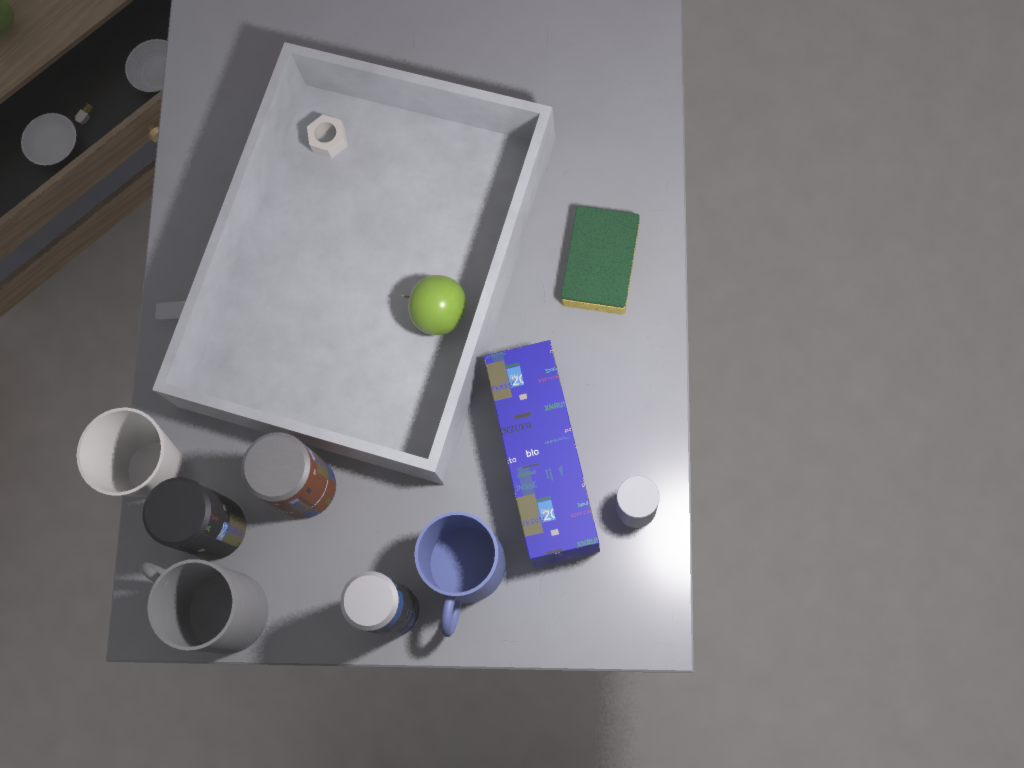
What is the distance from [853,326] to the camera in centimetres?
222.7

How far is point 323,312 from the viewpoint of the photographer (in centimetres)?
130.2

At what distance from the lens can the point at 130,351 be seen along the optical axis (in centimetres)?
232.3

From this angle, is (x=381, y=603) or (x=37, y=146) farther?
(x=37, y=146)

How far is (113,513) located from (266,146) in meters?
1.161

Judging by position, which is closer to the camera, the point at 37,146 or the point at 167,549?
the point at 167,549

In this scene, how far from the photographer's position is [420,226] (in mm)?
1318

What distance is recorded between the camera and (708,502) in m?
2.167

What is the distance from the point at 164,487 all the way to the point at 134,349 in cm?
125.4

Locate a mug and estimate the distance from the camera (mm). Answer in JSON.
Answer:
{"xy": [205, 607], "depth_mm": 1232}

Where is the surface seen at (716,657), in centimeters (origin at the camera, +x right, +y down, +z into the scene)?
(35.3, 47.2, 210.0)

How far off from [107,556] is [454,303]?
4.155 ft

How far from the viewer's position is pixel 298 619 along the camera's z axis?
48.25 inches

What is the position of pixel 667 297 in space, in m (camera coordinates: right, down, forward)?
(0.164, -0.091, 1.280)

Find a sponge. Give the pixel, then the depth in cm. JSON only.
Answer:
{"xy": [600, 260], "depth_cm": 126.4}

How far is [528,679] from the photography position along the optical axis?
83.28 inches

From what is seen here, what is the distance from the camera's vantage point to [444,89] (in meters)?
1.277

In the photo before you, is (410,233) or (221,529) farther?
(410,233)

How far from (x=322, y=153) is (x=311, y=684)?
1130mm
